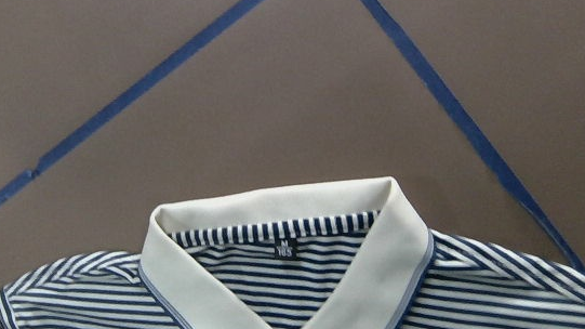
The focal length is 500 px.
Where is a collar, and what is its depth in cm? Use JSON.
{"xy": [351, 327], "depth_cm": 30.9}
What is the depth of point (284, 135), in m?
0.331
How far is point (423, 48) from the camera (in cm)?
31.6
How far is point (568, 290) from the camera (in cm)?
28.4
